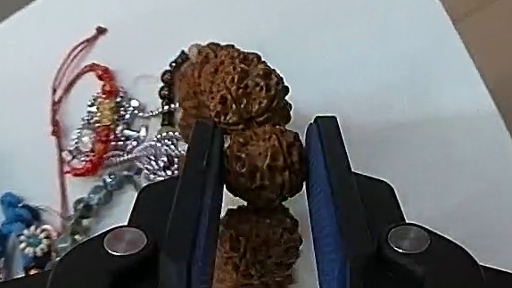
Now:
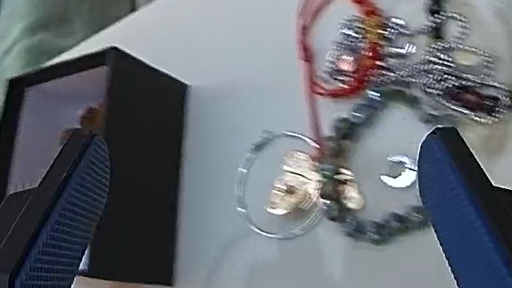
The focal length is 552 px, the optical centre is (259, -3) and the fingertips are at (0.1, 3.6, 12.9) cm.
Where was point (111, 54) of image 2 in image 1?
out of view
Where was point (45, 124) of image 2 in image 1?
out of view
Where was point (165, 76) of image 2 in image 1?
out of view
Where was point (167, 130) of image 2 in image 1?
out of view
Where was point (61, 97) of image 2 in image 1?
out of view
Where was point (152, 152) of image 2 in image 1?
out of view
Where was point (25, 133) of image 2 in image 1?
out of view
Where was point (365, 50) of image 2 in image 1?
[102, 132]
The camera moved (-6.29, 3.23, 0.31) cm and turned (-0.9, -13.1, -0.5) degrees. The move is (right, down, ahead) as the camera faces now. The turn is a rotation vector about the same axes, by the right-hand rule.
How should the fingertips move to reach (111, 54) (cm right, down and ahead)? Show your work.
Match in image 1: out of view, so can't triangulate
Depth by eye ≈ 26.4 cm
Right of the camera ≈ -7.3 cm
Down from the camera ≈ 2.9 cm
Offset = (right, down, depth) - fingertips = (-7.3, 2.9, 26.4) - (0.1, 3.6, 12.9) = (-7.4, -0.7, 13.5) cm
Between the fingers? no
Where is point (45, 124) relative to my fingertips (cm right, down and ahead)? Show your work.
Match in image 1: out of view, so can't triangulate
Depth by eye ≈ 32.5 cm
Right of the camera ≈ -13.6 cm
Down from the camera ≈ 8.1 cm
Offset = (right, down, depth) - fingertips = (-13.6, 8.1, 32.5) - (0.1, 3.6, 12.9) = (-13.7, 4.5, 19.6) cm
Between the fingers? no
